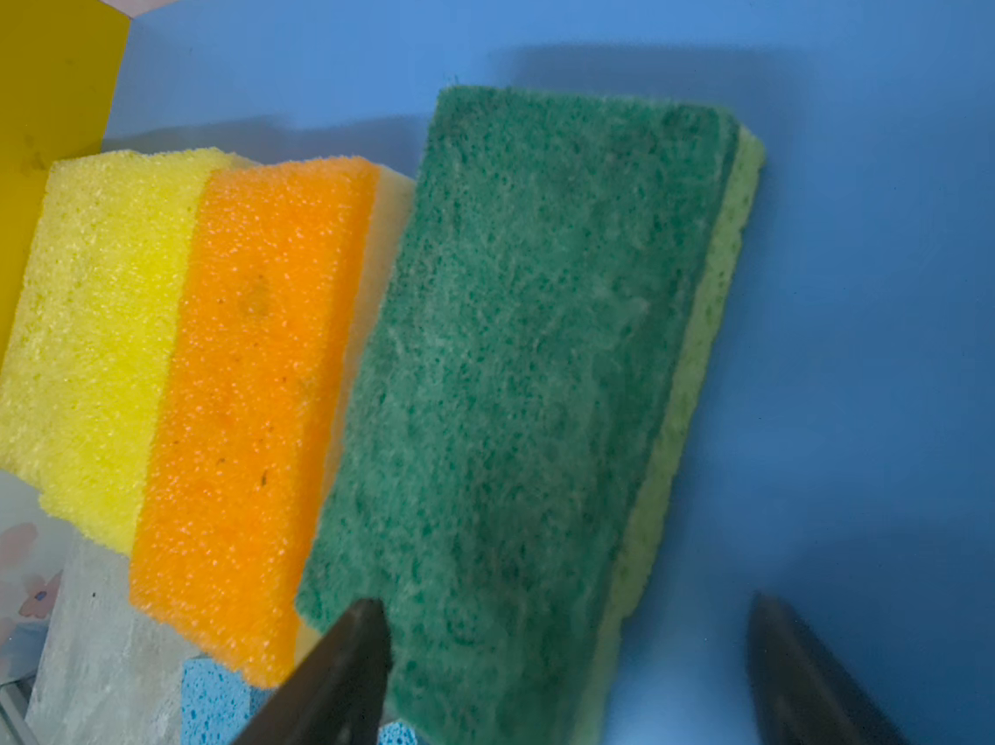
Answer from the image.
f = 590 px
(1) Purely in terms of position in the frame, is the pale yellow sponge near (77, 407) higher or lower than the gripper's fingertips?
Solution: higher
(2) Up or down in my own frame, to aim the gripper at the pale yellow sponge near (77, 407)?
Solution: down
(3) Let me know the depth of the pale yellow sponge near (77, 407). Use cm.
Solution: 19.9
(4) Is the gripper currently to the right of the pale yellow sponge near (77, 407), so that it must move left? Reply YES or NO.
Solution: YES
